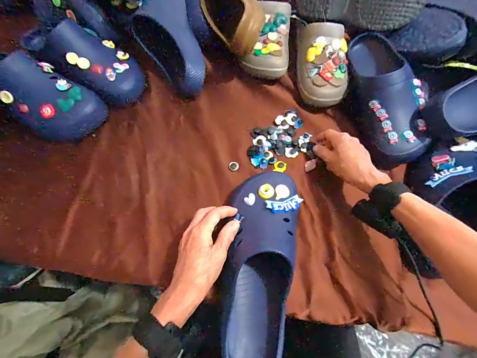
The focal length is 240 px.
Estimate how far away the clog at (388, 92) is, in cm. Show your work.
Opposite edges: (371, 32), (408, 162)
Real span ≈ 27.3 cm
Span in the image = √((408 - 371)² + (162 - 32)²) = 135 px
Depth = focal length × real span / span in the image = 240 × 27.3 / 135 = 48.5 cm
